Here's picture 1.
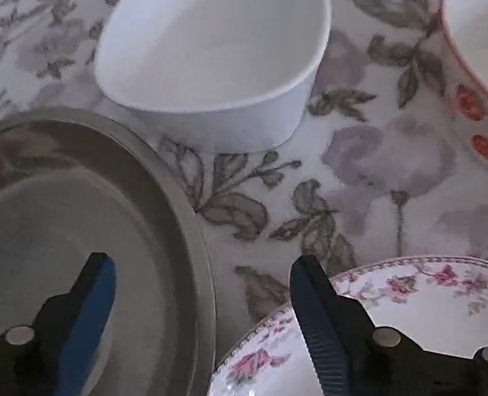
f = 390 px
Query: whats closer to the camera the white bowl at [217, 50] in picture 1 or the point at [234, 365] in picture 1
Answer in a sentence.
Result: The point at [234, 365] in picture 1 is nearer the lens.
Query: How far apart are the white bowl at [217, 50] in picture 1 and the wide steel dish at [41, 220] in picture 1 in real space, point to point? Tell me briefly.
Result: Just about 6.0 inches.
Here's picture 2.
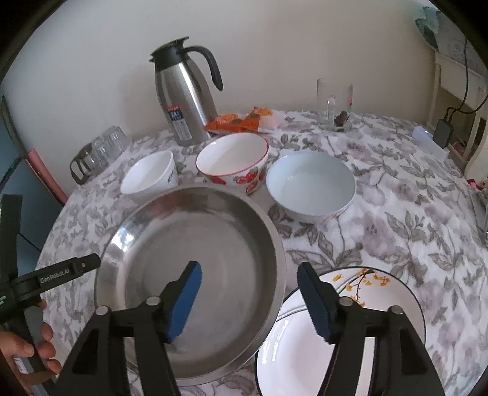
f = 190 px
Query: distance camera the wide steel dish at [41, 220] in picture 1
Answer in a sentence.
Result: The depth is 8.2 inches.
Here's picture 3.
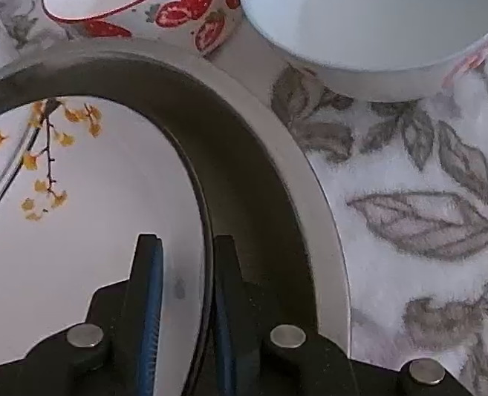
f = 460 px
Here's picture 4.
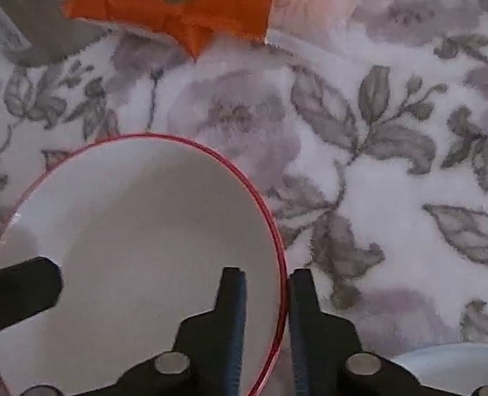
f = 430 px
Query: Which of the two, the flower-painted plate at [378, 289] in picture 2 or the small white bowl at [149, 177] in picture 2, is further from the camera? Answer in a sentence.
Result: The small white bowl is the more distant one.
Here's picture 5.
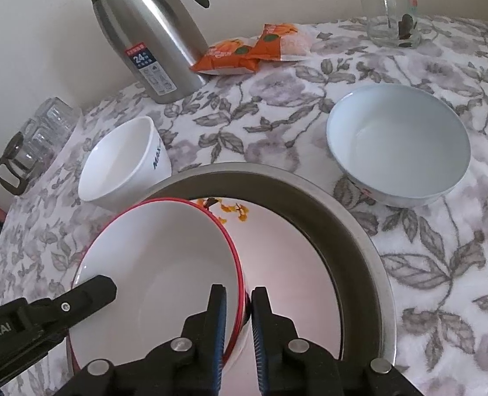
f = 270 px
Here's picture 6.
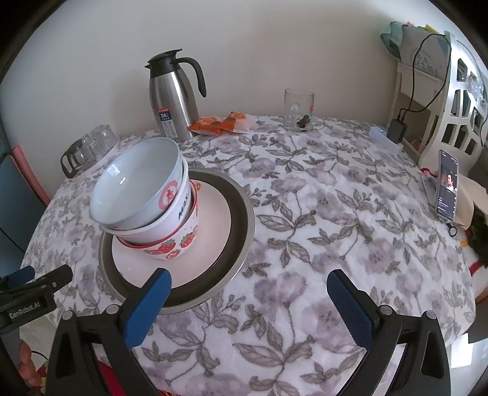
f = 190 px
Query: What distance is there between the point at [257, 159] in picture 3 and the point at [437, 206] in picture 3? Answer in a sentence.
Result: They're about 3.2 inches apart.
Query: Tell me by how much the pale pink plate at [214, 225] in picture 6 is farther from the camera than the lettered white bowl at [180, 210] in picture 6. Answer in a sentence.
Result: The pale pink plate at [214, 225] in picture 6 sits 2.3 inches further back.
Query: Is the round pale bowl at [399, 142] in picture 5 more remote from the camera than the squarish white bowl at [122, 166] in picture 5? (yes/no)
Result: No.
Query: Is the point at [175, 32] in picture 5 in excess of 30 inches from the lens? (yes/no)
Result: No.
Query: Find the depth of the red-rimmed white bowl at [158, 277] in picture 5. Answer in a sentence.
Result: It's 6.3 inches away.
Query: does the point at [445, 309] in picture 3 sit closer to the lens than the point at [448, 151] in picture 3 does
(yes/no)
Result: Yes.
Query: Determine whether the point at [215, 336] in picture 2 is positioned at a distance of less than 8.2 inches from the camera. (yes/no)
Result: Yes.
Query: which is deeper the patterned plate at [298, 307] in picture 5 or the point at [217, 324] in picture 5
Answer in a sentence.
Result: The patterned plate at [298, 307] in picture 5 is the more distant one.
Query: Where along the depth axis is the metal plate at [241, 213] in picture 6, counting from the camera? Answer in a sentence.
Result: It's about 9.3 inches away.
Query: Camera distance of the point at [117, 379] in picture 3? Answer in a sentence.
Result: That's 2.8 inches.
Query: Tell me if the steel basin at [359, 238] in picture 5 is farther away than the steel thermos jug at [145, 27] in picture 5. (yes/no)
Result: No.
